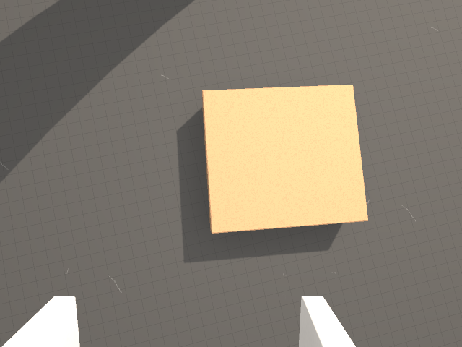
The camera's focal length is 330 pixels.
<question>Relative to the gripper, how far over to the left or right is the box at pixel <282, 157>?</question>
<answer>Right by 6.5 cm.</answer>
<question>Relative to the gripper, where exactly is the spot at pixel <375, 35>: left/right, above/below, ahead/behind?</question>
<answer>Right by 18.8 cm, up by 14.9 cm, forward by 32.2 cm.</answer>
<question>The box: how far in front of the fingers, along the direction the hand points?</question>
<answer>21.9 cm.</answer>
<question>how far in front of the tool tip is the spot at pixel <311, 216>, along the approach</question>
<answer>20.4 cm.</answer>
<question>Estimate the left/right move needed to align the gripper with the spot at pixel <311, 216>.</question>
<answer>Right by 9.1 cm.</answer>
